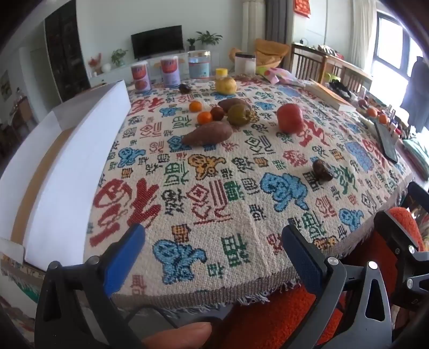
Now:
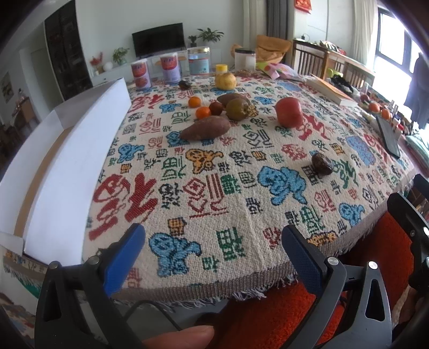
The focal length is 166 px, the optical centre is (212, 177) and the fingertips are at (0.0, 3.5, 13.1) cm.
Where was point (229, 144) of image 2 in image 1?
[231, 150]
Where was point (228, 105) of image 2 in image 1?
[230, 111]
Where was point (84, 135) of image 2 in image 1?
[84, 139]
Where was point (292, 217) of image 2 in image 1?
[294, 223]
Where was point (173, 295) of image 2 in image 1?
[178, 302]
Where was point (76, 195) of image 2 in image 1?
[76, 200]
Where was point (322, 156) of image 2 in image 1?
[322, 163]
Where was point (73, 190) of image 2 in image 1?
[73, 195]
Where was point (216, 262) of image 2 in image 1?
[221, 269]
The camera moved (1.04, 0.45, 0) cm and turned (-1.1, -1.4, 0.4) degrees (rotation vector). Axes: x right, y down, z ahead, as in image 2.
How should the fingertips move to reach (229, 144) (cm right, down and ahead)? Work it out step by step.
Same point in image 1: (231, 150)
Lens distortion: small
Without the rotation = (231, 150) rotated by (1.1, 1.4, -0.4) degrees = (235, 146)
Shift in x = 235 − 229 = 6 px, too small to triangulate
Depth by eye ≈ 28.6 cm
Right of the camera ≈ 3.1 cm
Down from the camera ≈ -5.8 cm
Offset = (right, down, depth) − fingertips = (3.1, -5.8, 28.6) − (0.0, 3.5, 13.1) = (3.1, -9.3, 15.5) cm
Would the fingertips close on that exact spot? no
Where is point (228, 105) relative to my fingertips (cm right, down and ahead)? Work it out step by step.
Same point in image 1: (230, 111)
Lens distortion: small
Without the rotation = (230, 111) rotated by (1.1, 1.4, -0.4) degrees = (234, 107)
Shift in x = 234 − 228 = 6 px, too small to triangulate
Depth by eye ≈ 31.8 cm
Right of the camera ≈ 3.3 cm
Down from the camera ≈ -14.8 cm
Offset = (right, down, depth) − fingertips = (3.3, -14.8, 31.8) − (0.0, 3.5, 13.1) = (3.3, -18.3, 18.7) cm
Would the fingertips close on that exact spot? no
